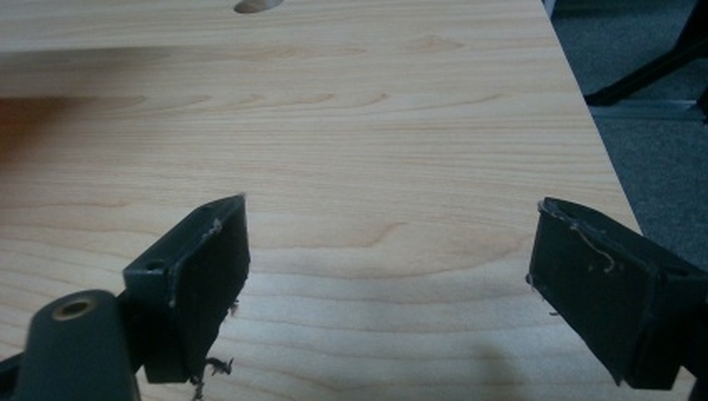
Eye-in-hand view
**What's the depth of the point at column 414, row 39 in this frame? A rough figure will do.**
About 264 mm

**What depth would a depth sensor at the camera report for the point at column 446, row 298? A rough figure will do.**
About 127 mm

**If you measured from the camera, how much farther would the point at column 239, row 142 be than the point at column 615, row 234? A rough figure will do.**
About 129 mm

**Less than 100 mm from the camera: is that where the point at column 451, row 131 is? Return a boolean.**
False

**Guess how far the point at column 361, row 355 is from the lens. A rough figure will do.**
About 117 mm

